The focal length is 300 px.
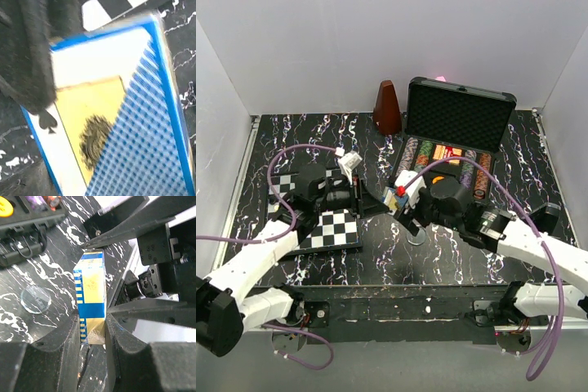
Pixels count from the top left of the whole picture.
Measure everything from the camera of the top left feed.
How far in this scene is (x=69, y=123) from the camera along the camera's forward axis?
4.90 inches

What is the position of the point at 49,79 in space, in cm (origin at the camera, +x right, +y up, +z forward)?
(-1.8, 0.7, 11.5)

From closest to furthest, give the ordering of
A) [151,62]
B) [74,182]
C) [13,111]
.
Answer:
1. [151,62]
2. [74,182]
3. [13,111]

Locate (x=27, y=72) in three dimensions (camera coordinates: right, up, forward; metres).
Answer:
(-0.026, 0.009, 0.115)

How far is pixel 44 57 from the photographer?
0.364 feet

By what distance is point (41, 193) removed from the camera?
0.13 m

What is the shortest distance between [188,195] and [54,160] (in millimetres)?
61

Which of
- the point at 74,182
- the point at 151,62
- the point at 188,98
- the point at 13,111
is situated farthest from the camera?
the point at 188,98

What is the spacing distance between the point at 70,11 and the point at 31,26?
0.03 metres

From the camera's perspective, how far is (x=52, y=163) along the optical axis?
5.29 inches

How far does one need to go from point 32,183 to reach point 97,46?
0.06 metres

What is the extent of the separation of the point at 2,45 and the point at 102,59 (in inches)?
1.44

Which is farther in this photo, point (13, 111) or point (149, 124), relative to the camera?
point (13, 111)

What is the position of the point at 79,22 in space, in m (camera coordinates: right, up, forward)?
(-0.007, 0.032, 0.131)

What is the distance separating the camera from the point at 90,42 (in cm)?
11.0

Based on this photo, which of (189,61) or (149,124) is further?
(189,61)

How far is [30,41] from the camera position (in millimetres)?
108

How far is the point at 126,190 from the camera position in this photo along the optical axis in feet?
0.42

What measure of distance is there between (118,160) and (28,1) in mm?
69

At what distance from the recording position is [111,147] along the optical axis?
12.2 cm

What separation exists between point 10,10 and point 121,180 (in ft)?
0.26

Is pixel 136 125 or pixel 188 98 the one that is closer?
pixel 136 125

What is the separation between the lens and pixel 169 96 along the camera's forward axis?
0.11 metres
